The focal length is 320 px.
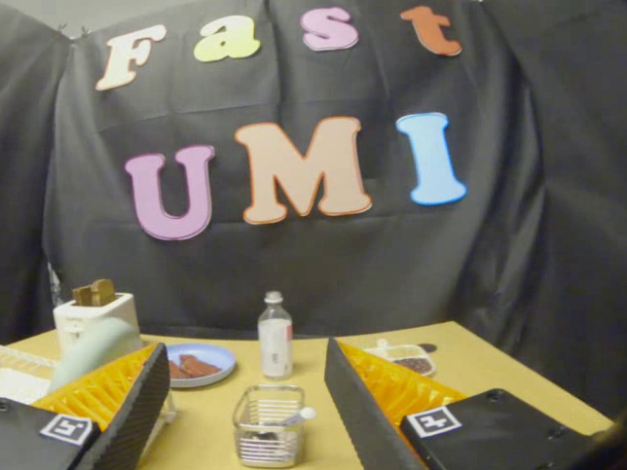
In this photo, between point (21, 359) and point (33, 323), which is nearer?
point (21, 359)

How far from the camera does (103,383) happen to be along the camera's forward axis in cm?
8.8

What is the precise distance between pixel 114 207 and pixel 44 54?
84.2 centimetres

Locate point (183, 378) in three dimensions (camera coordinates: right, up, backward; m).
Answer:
(-0.224, -0.308, -0.497)

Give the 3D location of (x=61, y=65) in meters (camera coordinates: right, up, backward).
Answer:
(-0.999, 0.818, -0.824)

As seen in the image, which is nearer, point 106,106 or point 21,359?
point 21,359

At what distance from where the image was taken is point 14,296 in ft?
2.15

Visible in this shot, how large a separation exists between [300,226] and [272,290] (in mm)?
226

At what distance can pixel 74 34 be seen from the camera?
89.9 centimetres

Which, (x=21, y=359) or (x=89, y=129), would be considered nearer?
(x=21, y=359)

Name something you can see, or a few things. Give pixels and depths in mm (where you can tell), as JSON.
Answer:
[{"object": "pale green plate", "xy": [92, 350]}, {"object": "small wire basket", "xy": [268, 428]}, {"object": "clear bottle", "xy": [275, 338]}, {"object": "blue plate", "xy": [222, 364], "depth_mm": 588}, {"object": "white spoon handle", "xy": [307, 414], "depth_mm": 254}]

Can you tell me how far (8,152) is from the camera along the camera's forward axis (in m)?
0.64

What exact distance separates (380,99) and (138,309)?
109.2cm

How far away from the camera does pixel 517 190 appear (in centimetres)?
81.7

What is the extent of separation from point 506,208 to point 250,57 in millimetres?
992

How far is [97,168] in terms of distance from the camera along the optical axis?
887 mm

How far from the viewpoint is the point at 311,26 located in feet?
3.05

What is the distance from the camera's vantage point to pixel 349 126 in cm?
89.4
